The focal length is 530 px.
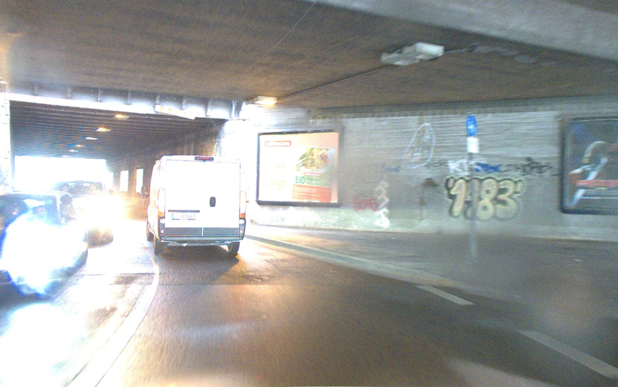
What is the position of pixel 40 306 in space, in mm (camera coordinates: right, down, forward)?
(-3661, 1462, 7227)

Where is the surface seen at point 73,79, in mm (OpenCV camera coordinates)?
(-6717, -3105, 15109)

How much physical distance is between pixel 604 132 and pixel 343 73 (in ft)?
27.0

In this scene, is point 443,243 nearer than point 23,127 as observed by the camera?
Yes

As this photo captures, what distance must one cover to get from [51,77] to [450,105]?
40.7 ft

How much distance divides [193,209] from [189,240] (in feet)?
2.14

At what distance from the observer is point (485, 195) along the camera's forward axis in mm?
17367

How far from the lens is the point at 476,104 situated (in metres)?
17.6

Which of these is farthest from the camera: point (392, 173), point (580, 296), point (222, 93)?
point (392, 173)

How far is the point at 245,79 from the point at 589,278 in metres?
9.69

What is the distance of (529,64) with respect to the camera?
39.8 ft

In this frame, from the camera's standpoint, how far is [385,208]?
62.5 ft

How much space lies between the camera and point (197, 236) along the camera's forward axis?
11608mm

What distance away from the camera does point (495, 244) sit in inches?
571

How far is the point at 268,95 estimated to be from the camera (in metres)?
17.3

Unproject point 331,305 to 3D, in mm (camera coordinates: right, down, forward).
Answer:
(308, 1476, 7303)

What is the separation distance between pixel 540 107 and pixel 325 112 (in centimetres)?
763

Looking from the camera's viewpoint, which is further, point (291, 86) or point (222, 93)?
point (222, 93)

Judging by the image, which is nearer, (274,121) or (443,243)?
(443,243)

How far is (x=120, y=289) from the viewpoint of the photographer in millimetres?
8270

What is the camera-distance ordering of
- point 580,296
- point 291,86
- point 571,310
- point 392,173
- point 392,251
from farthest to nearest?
point 392,173 > point 291,86 > point 392,251 > point 580,296 > point 571,310

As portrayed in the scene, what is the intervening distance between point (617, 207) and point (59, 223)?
14870 mm

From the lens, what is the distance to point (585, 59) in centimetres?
1154
